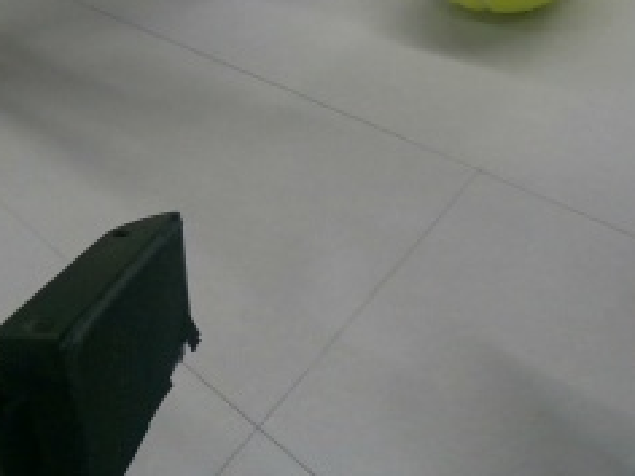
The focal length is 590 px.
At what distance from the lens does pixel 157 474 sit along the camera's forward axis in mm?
135

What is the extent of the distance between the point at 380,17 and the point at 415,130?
2.67 inches

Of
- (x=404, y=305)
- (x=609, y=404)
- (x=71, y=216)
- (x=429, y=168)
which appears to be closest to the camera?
(x=609, y=404)

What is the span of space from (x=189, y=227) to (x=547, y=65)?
128mm

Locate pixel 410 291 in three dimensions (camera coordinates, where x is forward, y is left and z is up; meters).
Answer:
(0.149, -0.024, -0.014)

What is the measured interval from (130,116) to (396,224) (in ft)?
0.382

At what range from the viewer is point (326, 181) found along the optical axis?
0.179 metres

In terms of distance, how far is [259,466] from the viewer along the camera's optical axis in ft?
0.429

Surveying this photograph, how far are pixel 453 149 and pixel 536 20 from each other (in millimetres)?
71

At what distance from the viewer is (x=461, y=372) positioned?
0.133 m

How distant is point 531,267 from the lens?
14.5cm

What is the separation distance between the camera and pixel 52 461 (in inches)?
2.78

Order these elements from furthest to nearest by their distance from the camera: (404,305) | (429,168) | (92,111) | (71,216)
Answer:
(92,111) > (71,216) > (429,168) > (404,305)

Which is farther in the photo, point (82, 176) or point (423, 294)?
point (82, 176)

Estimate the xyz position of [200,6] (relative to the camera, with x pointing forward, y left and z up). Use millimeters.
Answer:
(262, 52, 104)

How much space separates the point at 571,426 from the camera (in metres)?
0.120

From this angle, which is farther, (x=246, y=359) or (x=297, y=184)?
(x=297, y=184)

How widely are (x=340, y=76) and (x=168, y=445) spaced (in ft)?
0.438

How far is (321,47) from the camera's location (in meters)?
0.223

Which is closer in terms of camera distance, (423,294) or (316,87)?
(423,294)

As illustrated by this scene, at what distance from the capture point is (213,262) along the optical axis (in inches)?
6.67

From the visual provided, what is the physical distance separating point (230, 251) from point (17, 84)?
147mm

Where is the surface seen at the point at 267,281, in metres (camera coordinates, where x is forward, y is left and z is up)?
(0.161, 0.013, -0.012)
